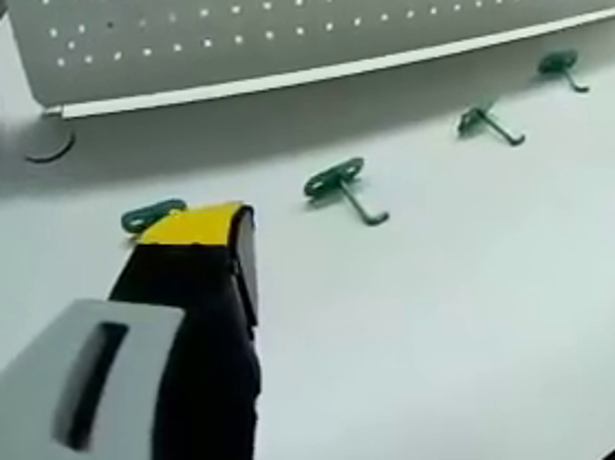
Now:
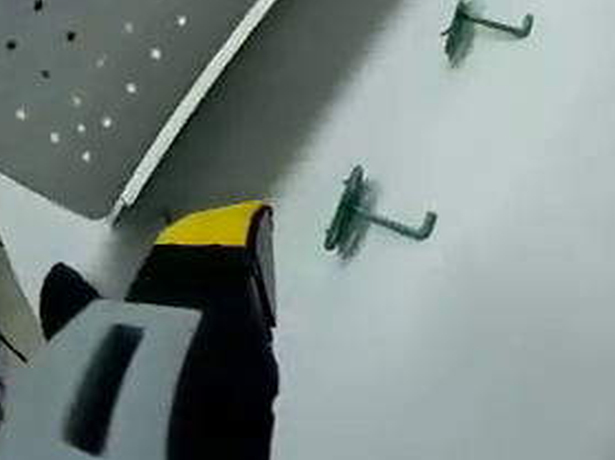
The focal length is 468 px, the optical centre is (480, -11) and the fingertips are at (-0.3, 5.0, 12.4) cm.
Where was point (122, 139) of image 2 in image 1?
[109, 76]
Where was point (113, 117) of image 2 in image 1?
[124, 55]
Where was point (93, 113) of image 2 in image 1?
[106, 44]
